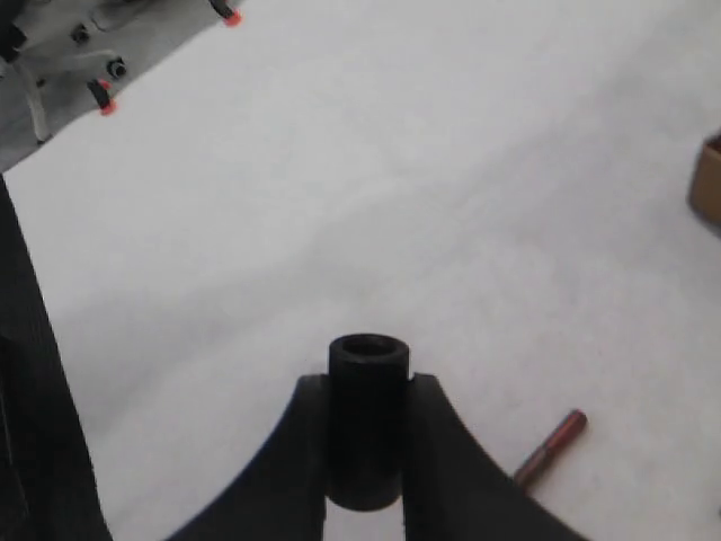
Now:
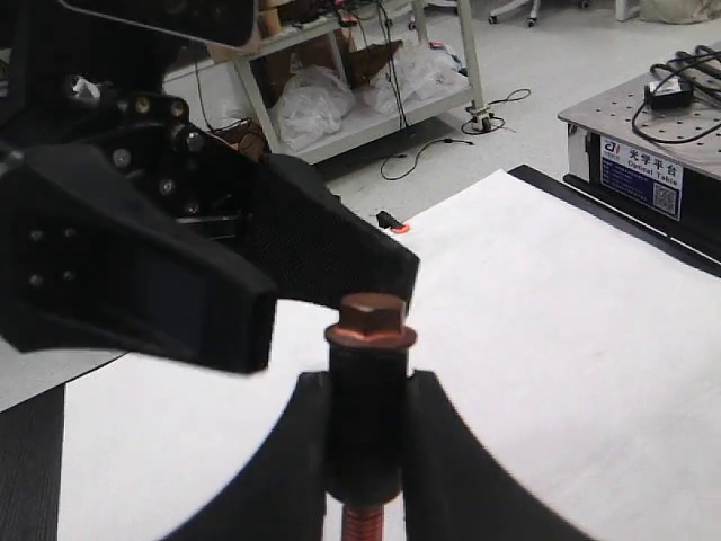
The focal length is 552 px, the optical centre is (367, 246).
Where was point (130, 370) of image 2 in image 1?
[66, 150]
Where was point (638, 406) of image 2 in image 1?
[581, 88]
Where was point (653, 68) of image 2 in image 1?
out of view
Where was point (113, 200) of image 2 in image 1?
moved
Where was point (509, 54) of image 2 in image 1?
out of view
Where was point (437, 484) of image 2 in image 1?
on the gripper
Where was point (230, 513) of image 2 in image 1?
on the gripper
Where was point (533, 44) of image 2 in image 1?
out of view
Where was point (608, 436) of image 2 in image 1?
[553, 120]
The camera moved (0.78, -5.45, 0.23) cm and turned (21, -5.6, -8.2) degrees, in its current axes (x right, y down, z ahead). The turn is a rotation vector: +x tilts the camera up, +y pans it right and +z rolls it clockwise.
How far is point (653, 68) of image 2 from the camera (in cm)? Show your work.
Match in image 1: out of view, so can't triangulate
Estimated depth: about 68.2 cm
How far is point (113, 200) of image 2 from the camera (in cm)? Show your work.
Match in image 1: it moved, so can't triangulate
Estimated depth: about 11.5 cm
